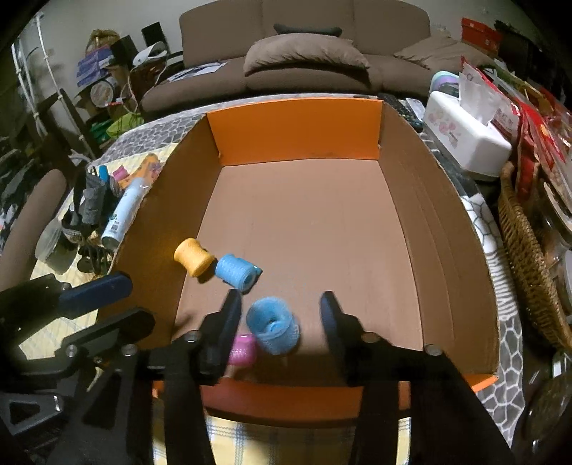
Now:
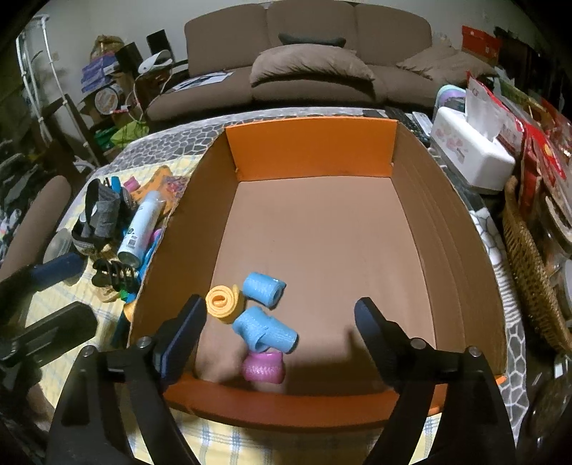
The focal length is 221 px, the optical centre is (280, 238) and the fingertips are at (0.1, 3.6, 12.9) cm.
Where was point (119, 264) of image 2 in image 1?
[102, 249]
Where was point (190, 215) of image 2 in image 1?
[167, 198]
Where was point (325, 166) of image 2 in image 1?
[311, 150]
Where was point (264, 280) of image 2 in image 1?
[238, 263]
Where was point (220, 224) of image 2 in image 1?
[200, 208]
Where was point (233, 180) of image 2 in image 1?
[217, 165]
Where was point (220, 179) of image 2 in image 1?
[201, 164]
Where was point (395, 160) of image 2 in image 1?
[382, 141]
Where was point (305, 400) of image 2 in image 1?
[274, 390]
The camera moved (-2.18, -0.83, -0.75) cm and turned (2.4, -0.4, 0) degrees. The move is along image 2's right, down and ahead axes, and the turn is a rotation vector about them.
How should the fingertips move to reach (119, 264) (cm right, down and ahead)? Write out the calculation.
Match in image 1: (102, 249)
Lens distortion: too large to triangulate
Depth ≈ 19.7 cm
Right of the camera ≈ -18.0 cm
Down from the camera ≈ 2.9 cm
From the fingertips = (right, down, depth) - fingertips = (-18.0, 2.9, 19.7) - (0.1, 3.6, 12.9) = (-18.1, -0.7, 6.8) cm
Between the fingers? no
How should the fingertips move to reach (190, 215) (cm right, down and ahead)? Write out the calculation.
Match in image 1: (167, 198)
Lens distortion: too large to triangulate
Depth ≈ 19.5 cm
Right of the camera ≈ -8.5 cm
Down from the camera ≈ -2.1 cm
From the fingertips = (right, down, depth) - fingertips = (-8.5, -2.1, 19.5) - (0.1, 3.6, 12.9) = (-8.6, -5.7, 6.6) cm
Between the fingers? no
